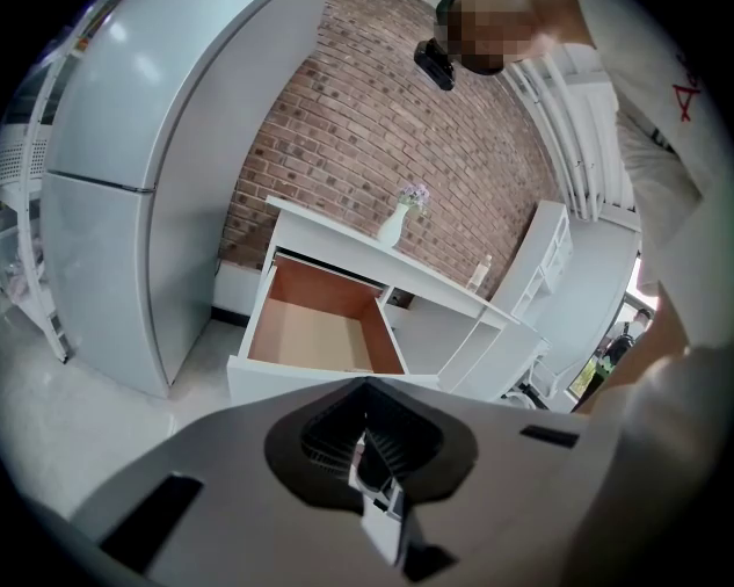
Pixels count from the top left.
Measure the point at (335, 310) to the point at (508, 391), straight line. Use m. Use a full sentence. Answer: As the crow flies, the point at (335, 310) to the point at (508, 391) is 2.068 metres.
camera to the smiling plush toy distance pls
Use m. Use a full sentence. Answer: I'd need a view that shows the smiling plush toy, and this one doesn't.
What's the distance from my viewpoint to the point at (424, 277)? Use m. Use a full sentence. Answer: The depth of the point at (424, 277) is 0.505 metres.
